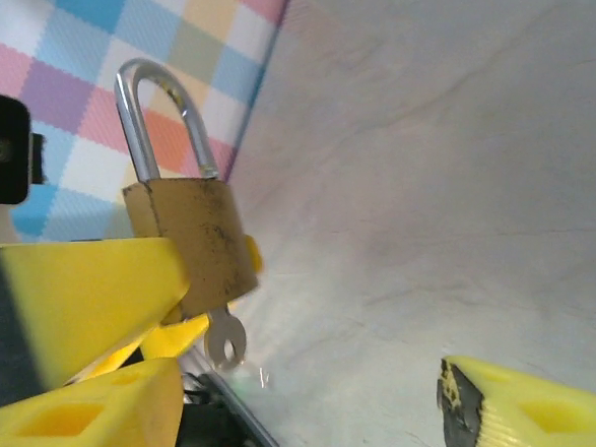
Prompt: distance camera the point at (317, 279)
Tell me briefly.
Response: Around 17.2in.

Prompt: How far does the camera sit from the point at (24, 28)? Tell me briefly.
Response: Somewhere near 23.5in.

Prompt: Determine the additional camera distance of the point at (370, 226) over the point at (527, 257). Tell me briefly.
Response: Roughly 5.2in farther from the camera.

Prompt: distance camera the point at (136, 212)
Tell me briefly.
Response: Depth: 4.2in.

Prompt: need distance the point at (527, 257) to the point at (489, 423)
Tell me briefly.
Response: Straight line: 8.9in.

Prompt: How much distance separates the camera from the point at (489, 423)? Tell me briefly.
Response: 2.7in or so.

Prompt: What distance separates the point at (194, 16) from the camera? Tell me briefly.
Response: Approximately 28.5in.

